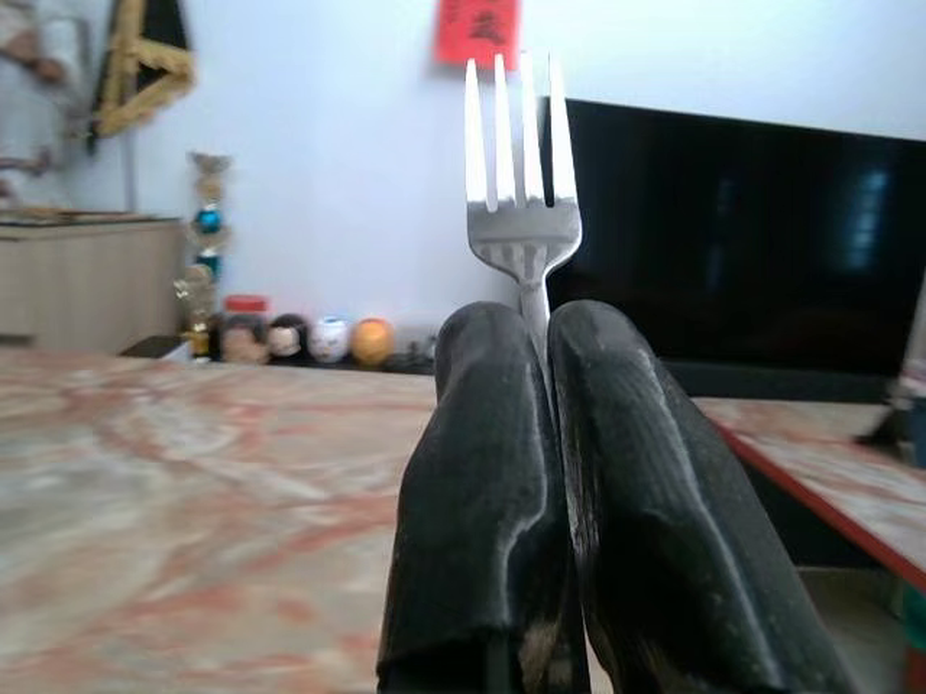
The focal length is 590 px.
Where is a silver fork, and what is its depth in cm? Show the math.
Position in the image: (523, 239)
Opposite edges: (468, 212), (578, 207)
Size in the image = sqrt((578 - 468)^2 + (212 - 207)^2) = 110 px
Physical size: about 2.4 cm
Depth = focal length * physical size / size in the image = 590 * 2.4 / 110 = 12.9 cm
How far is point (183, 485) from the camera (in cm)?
48.6
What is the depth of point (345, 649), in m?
0.32
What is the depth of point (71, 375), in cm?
78.1
